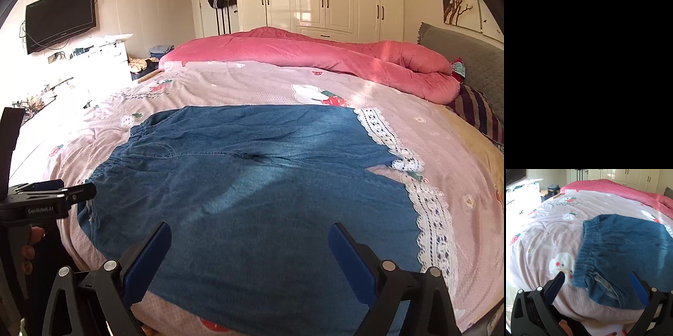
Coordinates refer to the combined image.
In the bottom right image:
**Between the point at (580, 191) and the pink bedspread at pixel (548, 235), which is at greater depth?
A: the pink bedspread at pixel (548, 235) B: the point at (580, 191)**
B

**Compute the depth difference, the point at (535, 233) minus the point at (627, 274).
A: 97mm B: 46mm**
A

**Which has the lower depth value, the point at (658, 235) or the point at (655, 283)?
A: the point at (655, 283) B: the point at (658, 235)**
A

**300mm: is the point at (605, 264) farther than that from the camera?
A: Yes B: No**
B

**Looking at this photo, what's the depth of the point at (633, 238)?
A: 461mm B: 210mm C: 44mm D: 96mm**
B

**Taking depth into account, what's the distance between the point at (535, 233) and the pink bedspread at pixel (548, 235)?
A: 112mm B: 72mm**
B

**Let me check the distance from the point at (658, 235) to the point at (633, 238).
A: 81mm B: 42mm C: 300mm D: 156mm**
D

